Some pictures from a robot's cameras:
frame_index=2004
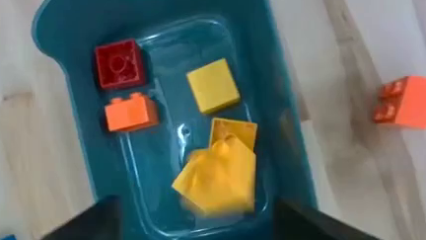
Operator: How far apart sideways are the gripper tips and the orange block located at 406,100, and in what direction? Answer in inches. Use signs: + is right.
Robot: 5.5
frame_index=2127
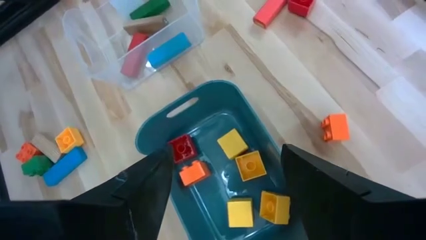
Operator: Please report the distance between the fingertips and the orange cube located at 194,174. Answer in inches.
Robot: 7.4
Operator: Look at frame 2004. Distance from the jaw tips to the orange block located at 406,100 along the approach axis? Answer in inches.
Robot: 4.3
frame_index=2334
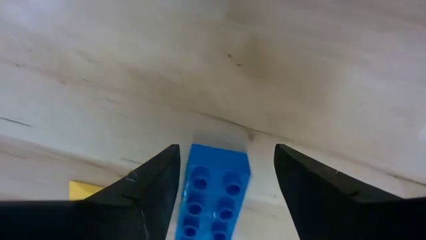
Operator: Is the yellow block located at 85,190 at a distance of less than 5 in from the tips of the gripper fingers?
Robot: Yes
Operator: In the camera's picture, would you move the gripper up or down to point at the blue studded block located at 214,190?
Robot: down
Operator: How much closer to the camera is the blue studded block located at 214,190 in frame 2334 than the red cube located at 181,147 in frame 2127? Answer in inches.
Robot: 8.1
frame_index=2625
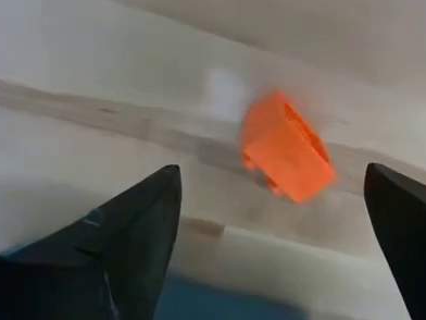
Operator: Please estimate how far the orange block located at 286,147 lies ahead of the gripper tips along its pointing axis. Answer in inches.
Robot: 0.7
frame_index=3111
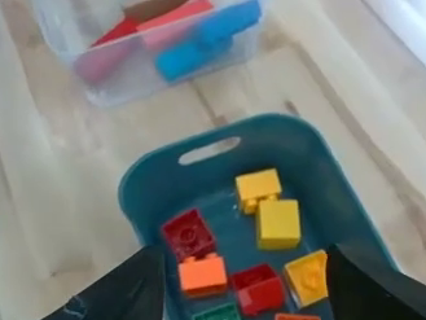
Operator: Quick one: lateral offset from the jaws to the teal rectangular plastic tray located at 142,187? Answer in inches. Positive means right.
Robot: -2.4
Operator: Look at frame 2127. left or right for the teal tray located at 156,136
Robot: left
